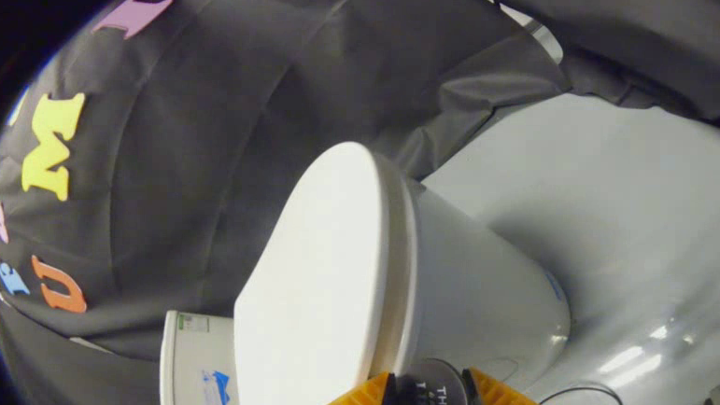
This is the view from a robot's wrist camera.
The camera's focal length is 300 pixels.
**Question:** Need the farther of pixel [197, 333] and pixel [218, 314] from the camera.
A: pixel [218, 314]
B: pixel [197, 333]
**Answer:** A

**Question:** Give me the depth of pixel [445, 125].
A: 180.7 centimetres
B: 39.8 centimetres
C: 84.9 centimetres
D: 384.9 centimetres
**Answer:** C

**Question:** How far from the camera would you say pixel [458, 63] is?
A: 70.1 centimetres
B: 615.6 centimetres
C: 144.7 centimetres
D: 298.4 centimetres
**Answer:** A

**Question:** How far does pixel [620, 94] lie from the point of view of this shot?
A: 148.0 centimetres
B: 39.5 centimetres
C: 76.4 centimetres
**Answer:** B

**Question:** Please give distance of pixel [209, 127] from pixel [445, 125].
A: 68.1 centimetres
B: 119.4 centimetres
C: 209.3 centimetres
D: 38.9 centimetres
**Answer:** A

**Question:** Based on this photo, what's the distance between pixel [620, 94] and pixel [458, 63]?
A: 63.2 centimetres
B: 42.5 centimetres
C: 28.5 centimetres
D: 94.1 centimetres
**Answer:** B

